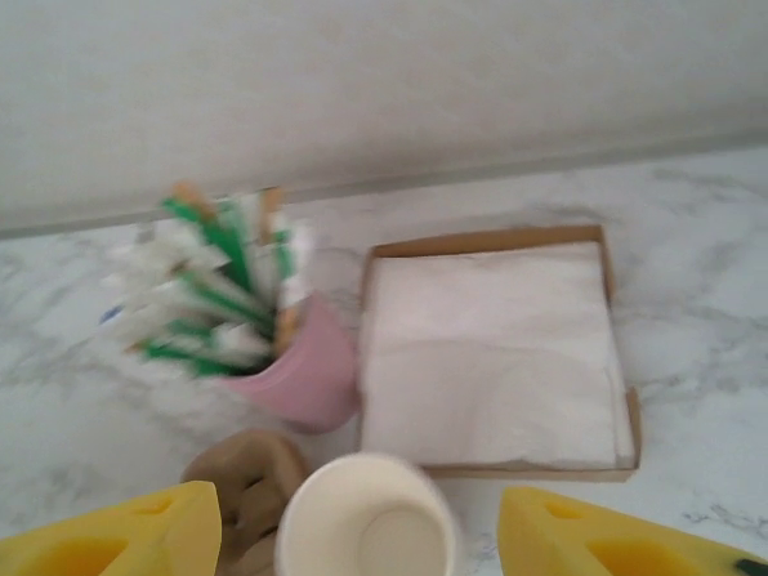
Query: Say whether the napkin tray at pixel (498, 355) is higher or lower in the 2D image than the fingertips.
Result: The napkin tray at pixel (498, 355) is higher in the 2D image.
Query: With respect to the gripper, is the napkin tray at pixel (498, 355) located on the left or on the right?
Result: Hmm, right.
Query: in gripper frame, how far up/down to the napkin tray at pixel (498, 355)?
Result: Go 0.142 m down.
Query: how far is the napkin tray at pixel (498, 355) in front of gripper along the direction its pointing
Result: Approx. 0.296 m.
